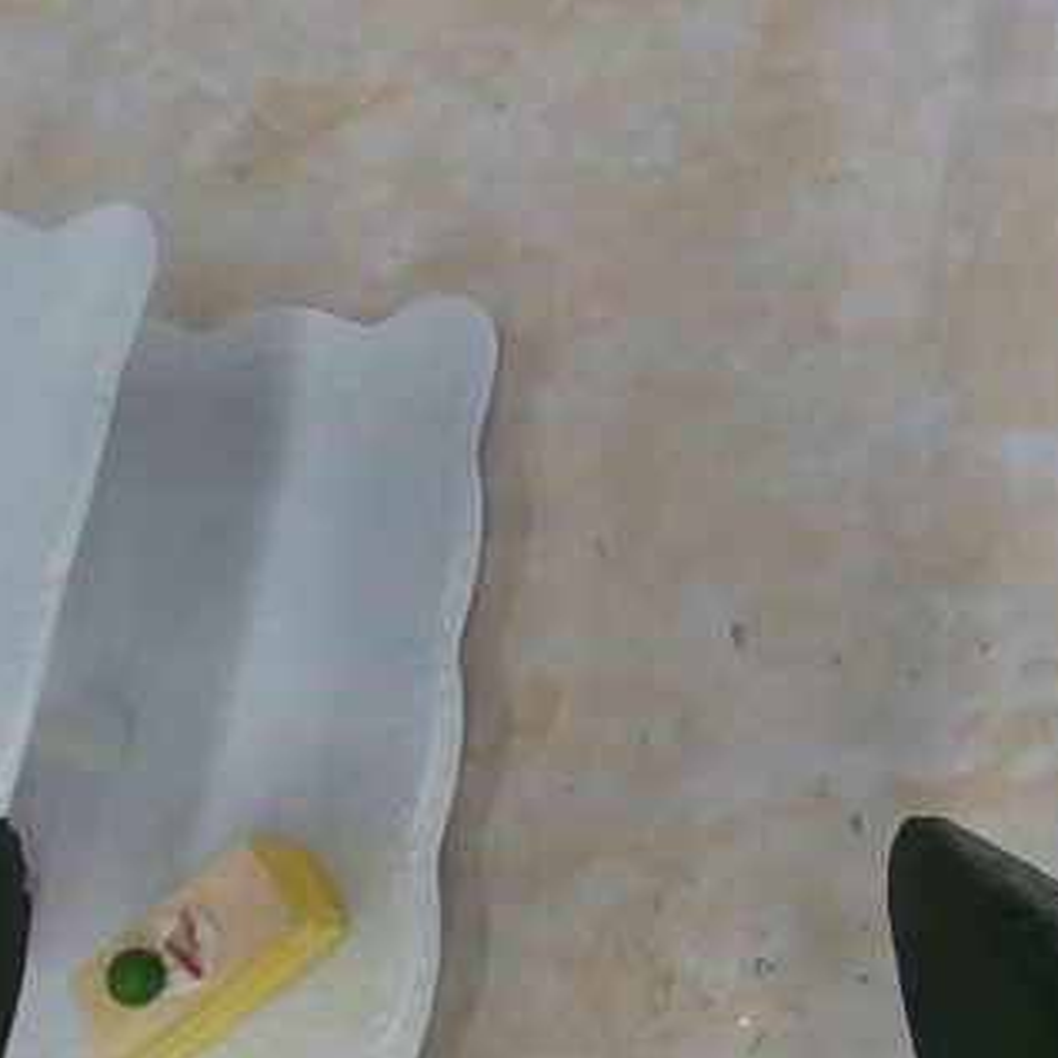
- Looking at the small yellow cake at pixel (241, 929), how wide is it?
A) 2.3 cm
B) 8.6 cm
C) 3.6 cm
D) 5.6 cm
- C)
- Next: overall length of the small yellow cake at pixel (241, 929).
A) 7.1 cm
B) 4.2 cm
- A)
